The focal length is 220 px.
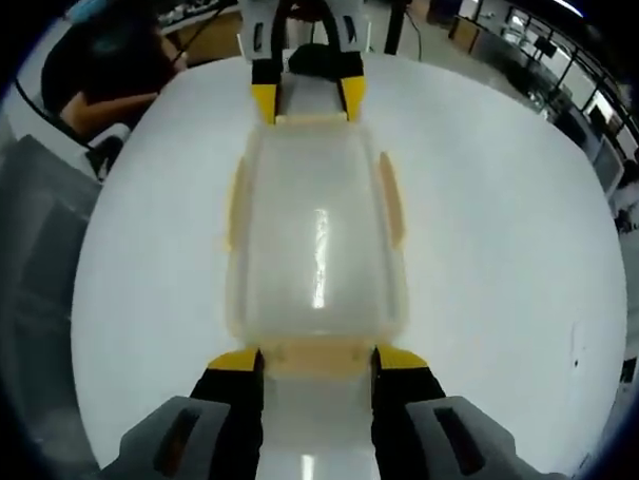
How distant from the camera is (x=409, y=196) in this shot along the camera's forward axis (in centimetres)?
16.1

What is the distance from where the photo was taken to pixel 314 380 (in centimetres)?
10.9

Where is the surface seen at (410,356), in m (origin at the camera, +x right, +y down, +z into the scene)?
(0.042, 0.053, 0.086)

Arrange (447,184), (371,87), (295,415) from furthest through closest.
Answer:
(371,87), (447,184), (295,415)

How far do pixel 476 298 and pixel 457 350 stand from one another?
0.042 m

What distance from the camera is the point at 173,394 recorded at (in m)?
0.104

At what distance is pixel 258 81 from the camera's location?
14.6 cm

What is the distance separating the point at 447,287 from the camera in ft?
0.445

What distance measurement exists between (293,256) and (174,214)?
0.108 metres

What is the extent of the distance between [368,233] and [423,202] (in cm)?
5.8

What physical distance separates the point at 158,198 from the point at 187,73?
300mm

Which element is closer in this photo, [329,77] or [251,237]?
[251,237]

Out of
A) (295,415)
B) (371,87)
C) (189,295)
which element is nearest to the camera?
(295,415)

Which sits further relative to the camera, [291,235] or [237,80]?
[237,80]

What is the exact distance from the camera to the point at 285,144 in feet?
0.583

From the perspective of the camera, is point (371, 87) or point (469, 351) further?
point (371, 87)

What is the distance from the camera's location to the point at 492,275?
0.138 meters

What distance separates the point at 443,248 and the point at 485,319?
0.216 ft

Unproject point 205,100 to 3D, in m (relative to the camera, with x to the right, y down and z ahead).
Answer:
(-0.144, -0.178, 0.216)

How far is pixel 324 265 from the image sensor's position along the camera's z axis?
0.455ft

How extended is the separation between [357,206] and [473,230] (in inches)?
4.00

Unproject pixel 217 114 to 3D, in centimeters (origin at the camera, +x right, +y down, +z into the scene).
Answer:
(-11.3, -14.0, 20.2)

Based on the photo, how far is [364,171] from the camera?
0.545 feet
